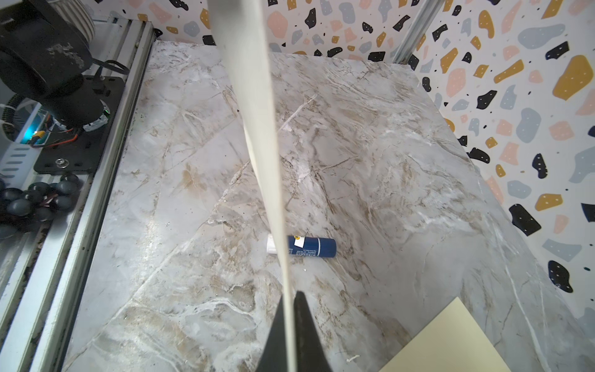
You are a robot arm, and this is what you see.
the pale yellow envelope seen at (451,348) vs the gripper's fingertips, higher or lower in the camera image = lower
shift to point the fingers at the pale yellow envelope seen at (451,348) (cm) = 21.8 to the right / 22.6 down
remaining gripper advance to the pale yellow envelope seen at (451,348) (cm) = 9.5
